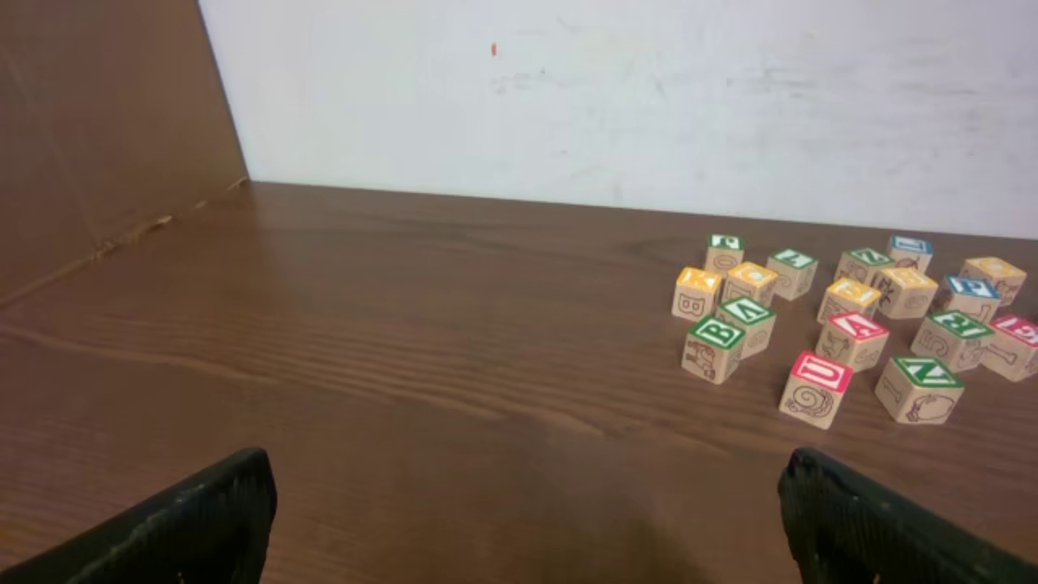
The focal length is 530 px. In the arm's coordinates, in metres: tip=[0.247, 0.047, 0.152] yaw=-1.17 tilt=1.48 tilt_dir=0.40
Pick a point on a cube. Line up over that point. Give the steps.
Cube: at (855, 334)
Going straight down, the gripper lands: below the image
Offset right in the image ≈ 0.223 m
Offset up in the image ≈ 0.222 m
Image right, in the arm's axes = (cos(yaw), sin(yaw)) = (cos(-1.17), sin(-1.17)) = (0.390, -0.921)
Image up, in the arm's axes = (-sin(yaw), cos(yaw)) = (0.921, 0.390)
Move = offset right × image right + offset up × image up = 0.223 × (0.390, -0.921) + 0.222 × (0.921, 0.390) = (0.291, -0.119) m
Goal = tip + move = (0.247, 0.047) + (0.291, -0.119) = (0.538, -0.072) m
Distance to move = √(0.291² + (-0.119)²) = 0.314 m
Lined up already (within 0.02 m)? 0.314 ≥ 0.02, so no
